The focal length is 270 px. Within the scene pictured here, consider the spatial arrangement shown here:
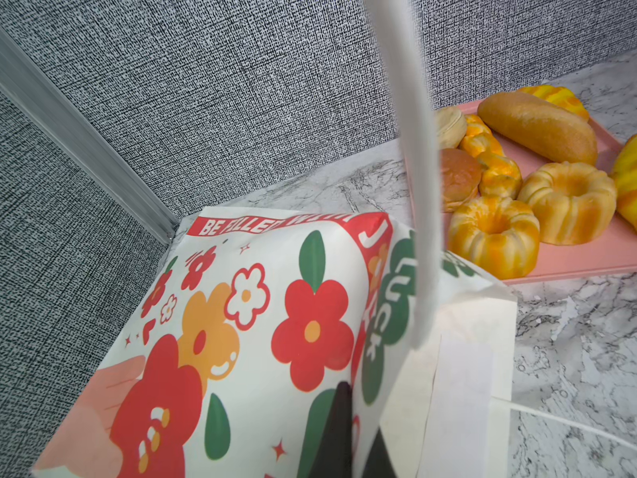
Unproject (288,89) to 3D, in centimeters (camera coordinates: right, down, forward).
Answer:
(-4.9, -25.1, 49.6)

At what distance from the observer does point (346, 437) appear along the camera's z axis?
0.064 metres

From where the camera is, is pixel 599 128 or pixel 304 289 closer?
pixel 304 289

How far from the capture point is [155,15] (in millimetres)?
425

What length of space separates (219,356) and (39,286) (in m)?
0.409

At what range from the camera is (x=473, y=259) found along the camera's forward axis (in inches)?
9.95

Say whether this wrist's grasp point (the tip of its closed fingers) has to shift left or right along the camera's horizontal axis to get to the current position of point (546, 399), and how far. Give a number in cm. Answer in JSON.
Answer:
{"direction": "right", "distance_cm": 17.1}

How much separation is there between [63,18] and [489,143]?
0.613 metres

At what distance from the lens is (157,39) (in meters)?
0.443

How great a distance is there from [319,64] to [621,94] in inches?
19.43

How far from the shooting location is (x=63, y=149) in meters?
0.488

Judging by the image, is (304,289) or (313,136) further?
(313,136)

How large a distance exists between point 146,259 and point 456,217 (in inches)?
22.48

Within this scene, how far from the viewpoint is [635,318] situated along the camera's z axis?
197mm

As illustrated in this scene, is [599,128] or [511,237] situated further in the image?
[599,128]

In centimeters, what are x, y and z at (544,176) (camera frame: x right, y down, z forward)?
(25.0, -6.5, 26.7)

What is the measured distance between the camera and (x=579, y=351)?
198 millimetres

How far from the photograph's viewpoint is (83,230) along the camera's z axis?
0.476m

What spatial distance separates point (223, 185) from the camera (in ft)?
1.947

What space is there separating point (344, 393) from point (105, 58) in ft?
1.887

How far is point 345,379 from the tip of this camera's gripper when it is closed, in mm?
9

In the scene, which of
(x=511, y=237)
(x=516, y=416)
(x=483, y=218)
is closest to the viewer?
(x=516, y=416)

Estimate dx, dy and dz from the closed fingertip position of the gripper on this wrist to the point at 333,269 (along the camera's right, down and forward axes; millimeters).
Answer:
(-3, -40, 33)

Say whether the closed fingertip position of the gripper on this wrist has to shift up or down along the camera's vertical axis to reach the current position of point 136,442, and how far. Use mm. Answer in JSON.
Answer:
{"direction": "down", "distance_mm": 40}

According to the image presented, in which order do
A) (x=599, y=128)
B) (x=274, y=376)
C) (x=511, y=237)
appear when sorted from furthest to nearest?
(x=599, y=128) > (x=511, y=237) > (x=274, y=376)

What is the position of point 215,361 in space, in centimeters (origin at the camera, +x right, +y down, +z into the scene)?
(-4.8, 5.5, 13.3)

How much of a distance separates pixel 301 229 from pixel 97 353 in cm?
44.7
